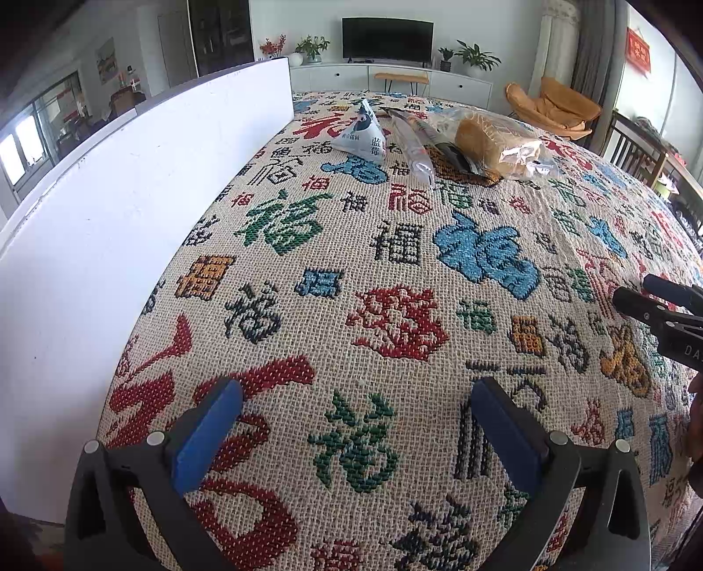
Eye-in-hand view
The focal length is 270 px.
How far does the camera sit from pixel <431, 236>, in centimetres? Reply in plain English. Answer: Pixel <431, 236> is at a depth of 16.3 cm.
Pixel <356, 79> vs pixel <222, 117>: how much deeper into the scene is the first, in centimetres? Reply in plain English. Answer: Behind pixel <222, 117>, at a greater camera distance, sits pixel <356, 79>, by 172.5 cm.
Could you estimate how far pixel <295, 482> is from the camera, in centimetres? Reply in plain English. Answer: The camera is separated from pixel <295, 482> by 8.6 cm.
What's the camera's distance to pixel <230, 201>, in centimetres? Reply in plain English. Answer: Looking through the camera, pixel <230, 201> is about 19.1 cm away.
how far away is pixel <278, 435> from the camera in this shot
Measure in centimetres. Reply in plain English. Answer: From the viewpoint of this photo, pixel <278, 435> is 9.7 cm away.
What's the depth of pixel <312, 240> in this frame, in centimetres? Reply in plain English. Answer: Pixel <312, 240> is at a depth of 16.0 cm.
